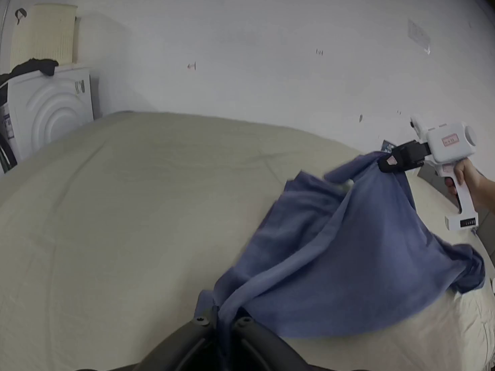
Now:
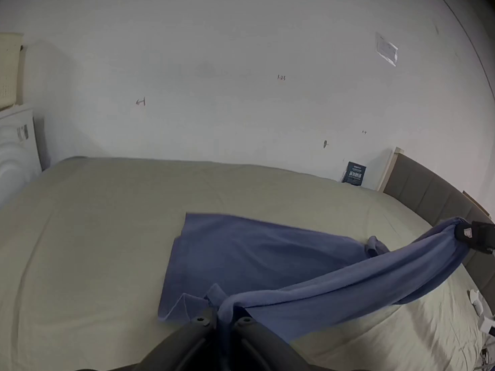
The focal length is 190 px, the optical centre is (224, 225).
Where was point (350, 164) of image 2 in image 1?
[385, 142]
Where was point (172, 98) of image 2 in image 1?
[219, 64]
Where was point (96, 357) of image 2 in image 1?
[135, 208]
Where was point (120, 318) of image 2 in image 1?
[164, 186]
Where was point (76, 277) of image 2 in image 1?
[129, 165]
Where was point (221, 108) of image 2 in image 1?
[263, 75]
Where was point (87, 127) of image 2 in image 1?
[139, 86]
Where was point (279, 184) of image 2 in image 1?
[313, 141]
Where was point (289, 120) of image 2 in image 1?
[325, 91]
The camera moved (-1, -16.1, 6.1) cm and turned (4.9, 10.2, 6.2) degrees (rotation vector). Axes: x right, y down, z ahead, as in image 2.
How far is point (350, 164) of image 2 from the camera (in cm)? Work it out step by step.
In image 1: (385, 142)
Lens distortion: too large to triangulate
Estimated depth ≈ 99.1 cm
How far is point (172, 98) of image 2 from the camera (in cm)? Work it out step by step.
In image 1: (219, 64)
Lens distortion: too large to triangulate
Estimated depth ≈ 72.4 cm
